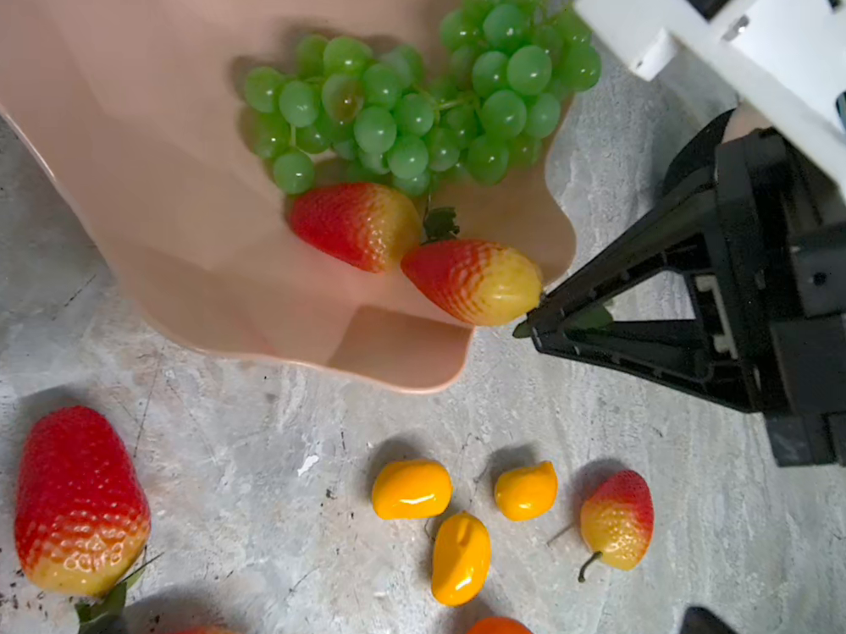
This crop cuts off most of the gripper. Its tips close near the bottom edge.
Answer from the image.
How much do the fingers need to go left or right to get in line with the red strawberry at (83, 505)? (Unit: centimetres)
Left: 10.7 cm

Forward gap along the tool axis between gripper tips and the red strawberry at (83, 505)? (Unit: centimetres)
Around 7.9 cm

